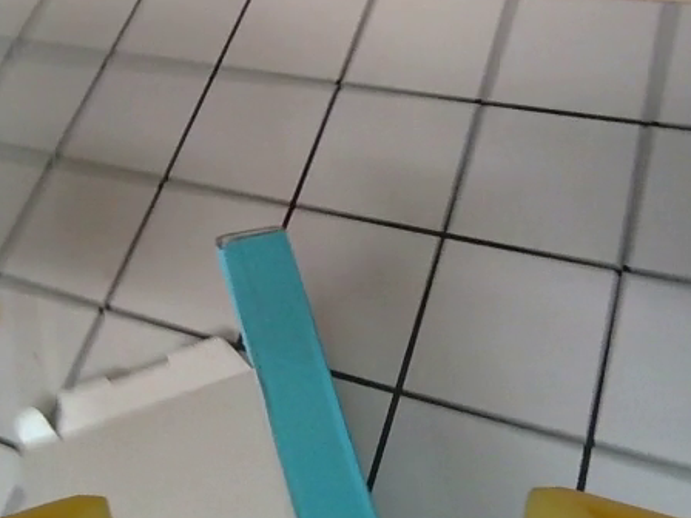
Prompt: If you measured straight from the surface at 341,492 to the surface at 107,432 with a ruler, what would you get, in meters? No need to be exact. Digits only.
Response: 0.22

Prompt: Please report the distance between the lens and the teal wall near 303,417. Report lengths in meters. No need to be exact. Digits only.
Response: 0.20

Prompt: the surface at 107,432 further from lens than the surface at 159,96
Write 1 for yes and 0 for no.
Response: 0

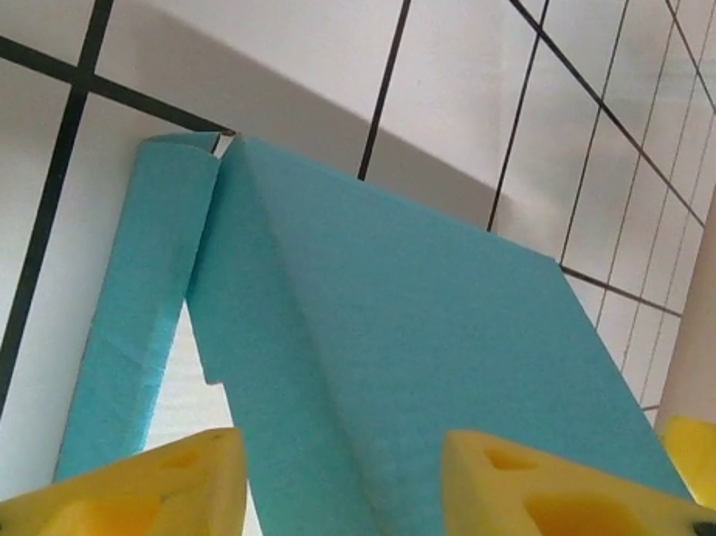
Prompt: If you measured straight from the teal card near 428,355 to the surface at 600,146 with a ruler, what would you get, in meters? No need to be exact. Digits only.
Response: 0.28

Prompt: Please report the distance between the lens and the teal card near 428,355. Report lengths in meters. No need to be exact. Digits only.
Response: 0.15

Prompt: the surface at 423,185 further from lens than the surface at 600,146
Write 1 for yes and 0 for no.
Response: 0

